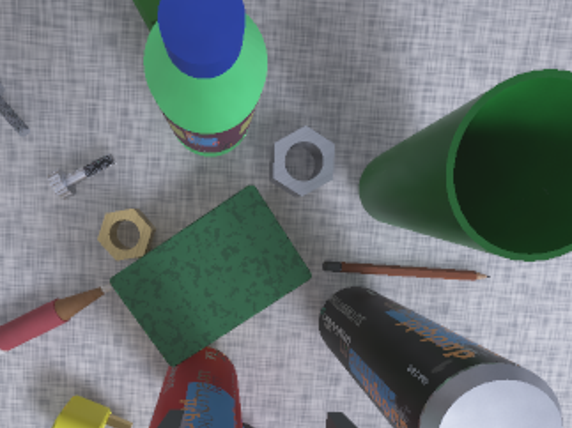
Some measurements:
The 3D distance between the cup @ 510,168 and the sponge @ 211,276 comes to 17.2 cm.
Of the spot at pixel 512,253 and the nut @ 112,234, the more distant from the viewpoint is the nut @ 112,234.
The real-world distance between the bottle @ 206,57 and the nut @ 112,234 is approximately 14.6 cm.
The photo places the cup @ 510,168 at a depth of 20.9 cm.
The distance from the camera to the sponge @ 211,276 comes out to 20.7 cm.
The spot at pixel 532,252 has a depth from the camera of 16.1 cm.
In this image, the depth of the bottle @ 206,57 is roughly 12.2 cm.
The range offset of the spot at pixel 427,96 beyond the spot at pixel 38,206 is 5.6 cm.
